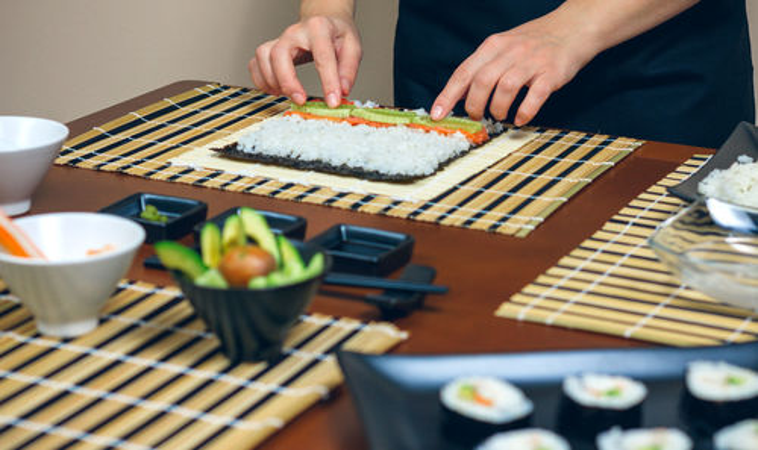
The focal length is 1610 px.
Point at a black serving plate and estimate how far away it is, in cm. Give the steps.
Pixel: (270, 217)
Endpoints: (196, 225), (306, 225)
Span in the image = 306 - 196 = 110 px
Physical span ≈ 8.5 cm
Depth = focal length × physical span / span in the image = 1610 × 8.5 / 110 = 124.4 cm
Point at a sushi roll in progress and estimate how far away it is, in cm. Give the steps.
Pixel: (361, 141)
Endpoints: (216, 150), (501, 129)
Span in the image = √((501 - 216)² + (150 - 129)²) = 286 px
Physical span ≈ 26.5 cm
Depth = focal length × physical span / span in the image = 1610 × 26.5 / 286 = 149.2 cm
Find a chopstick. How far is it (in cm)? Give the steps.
Pixel: (381, 284)
Endpoints: (325, 278), (446, 290)
Span in the image = √((446 - 325)² + (290 - 278)²) = 122 px
Physical span ≈ 8.7 cm
Depth = focal length × physical span / span in the image = 1610 × 8.7 / 122 = 114.8 cm
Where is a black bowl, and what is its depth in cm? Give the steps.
Pixel: (253, 312)
Endpoints: (206, 325), (329, 268)
Span in the image = √((329 - 206)² + (325 - 268)²) = 136 px
Physical span ≈ 8.5 cm
Depth = focal length × physical span / span in the image = 1610 × 8.5 / 136 = 100.6 cm
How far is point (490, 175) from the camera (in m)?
1.454
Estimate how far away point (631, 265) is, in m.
1.210
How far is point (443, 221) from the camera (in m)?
1.315
